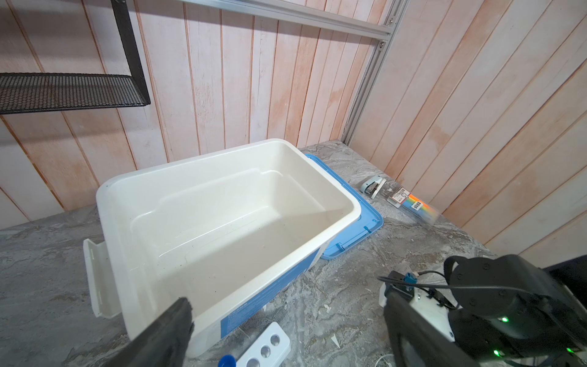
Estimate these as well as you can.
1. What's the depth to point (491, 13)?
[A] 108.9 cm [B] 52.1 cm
B
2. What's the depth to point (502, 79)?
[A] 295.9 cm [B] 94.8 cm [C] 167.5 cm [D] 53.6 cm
D
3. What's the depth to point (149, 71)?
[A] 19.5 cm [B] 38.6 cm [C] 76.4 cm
B
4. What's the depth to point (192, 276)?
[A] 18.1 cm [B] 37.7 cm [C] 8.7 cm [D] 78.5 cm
B
